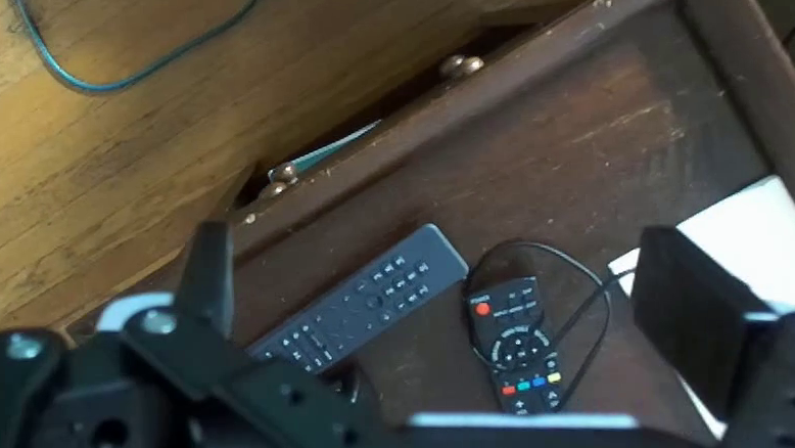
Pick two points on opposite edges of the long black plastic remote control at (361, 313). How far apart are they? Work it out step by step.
True span ≈ 4.4 cm
Endpoints: (340, 283), (376, 335)
Apparent span = √((376 - 340)² + (335 - 283)²) = 63 px
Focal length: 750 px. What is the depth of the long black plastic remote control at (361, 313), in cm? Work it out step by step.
Distance = focal length · true span / apparent span = 750 · 4.4 / 63 = 52.4 cm
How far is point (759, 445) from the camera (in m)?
0.08
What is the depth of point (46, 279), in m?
1.34
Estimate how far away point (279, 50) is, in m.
1.24
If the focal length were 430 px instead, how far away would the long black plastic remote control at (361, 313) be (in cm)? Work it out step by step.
Distance = focal length · true span / apparent span = 430 · 4.4 / 63 = 30.0 cm
